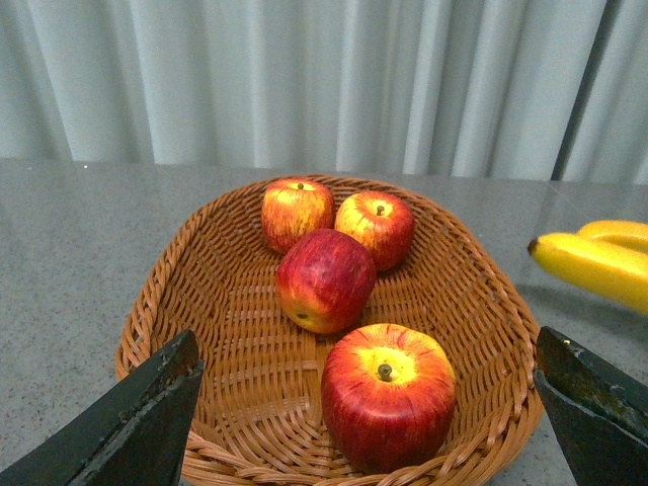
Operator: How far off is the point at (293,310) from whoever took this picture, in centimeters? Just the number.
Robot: 27.6
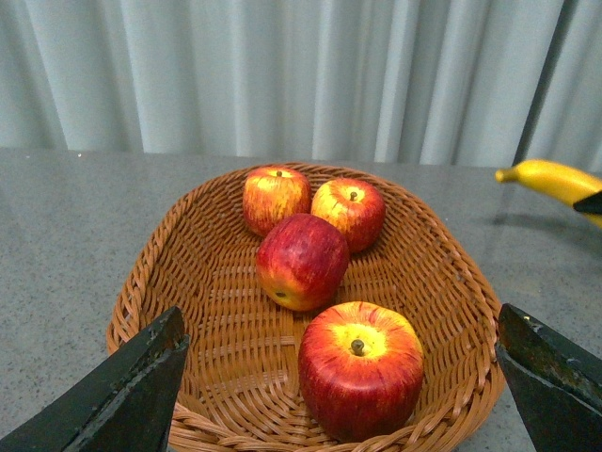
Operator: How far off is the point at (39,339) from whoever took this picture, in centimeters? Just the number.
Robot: 28.4
